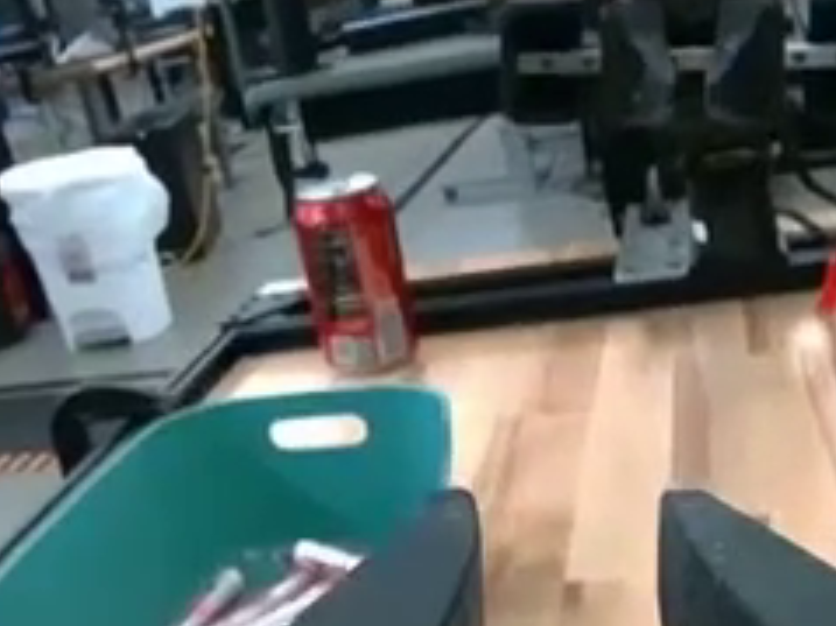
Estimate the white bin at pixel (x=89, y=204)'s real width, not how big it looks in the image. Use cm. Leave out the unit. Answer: 47.2
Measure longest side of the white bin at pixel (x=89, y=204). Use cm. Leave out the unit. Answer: 67.4
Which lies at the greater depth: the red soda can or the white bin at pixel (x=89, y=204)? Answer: white bin
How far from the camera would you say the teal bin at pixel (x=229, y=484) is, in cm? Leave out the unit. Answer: 52.8
